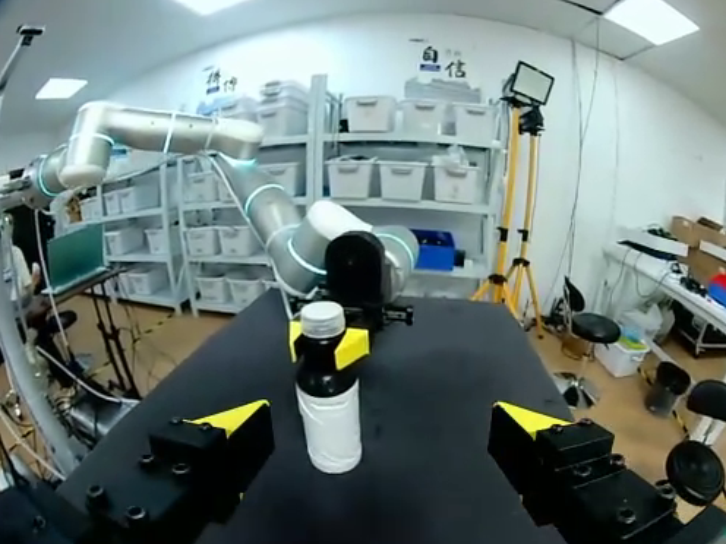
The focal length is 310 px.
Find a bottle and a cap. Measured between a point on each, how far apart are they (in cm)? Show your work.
Bottle: at (327, 391), depth ≈ 27.4 cm
Cap: at (321, 318), depth ≈ 26.4 cm
Offset in the image plane ≈ 6.9 cm
Depth offset = 27.4 − 26.4 = 1.0 cm
Straight-line distance = √(offset in the image plane² + depth offset²) = √(6.9² + 1.0²) = 7.0 cm
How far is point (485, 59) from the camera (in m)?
1.782
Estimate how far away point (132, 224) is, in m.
2.248
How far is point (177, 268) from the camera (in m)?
2.224
